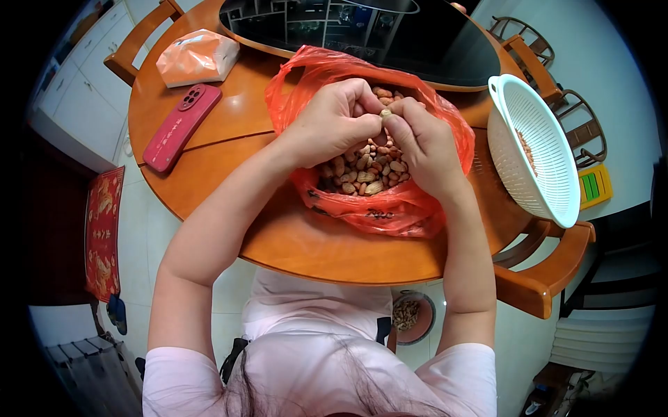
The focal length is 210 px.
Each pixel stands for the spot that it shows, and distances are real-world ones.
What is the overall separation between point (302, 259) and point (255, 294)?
279 millimetres

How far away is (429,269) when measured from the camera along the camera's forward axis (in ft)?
0.896

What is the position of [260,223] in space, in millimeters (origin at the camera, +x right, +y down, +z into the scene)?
(-101, 15, 255)

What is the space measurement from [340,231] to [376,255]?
0.185ft

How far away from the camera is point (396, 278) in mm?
267

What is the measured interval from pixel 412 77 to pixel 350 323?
49.5 cm

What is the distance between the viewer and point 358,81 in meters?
0.181

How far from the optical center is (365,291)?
1.678 feet

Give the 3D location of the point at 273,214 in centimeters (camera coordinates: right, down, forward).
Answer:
(-8.3, 0.3, 25.7)

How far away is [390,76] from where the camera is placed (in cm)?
23.7

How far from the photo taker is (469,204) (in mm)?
210

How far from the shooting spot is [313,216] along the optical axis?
0.869 ft

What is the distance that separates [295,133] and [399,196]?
12.7 centimetres

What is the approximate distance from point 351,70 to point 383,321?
1.660ft

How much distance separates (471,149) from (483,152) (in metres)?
0.148

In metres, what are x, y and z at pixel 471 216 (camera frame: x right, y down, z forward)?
(0.150, 0.006, 0.213)

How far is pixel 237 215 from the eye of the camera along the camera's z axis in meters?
0.189

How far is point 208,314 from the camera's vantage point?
215 millimetres
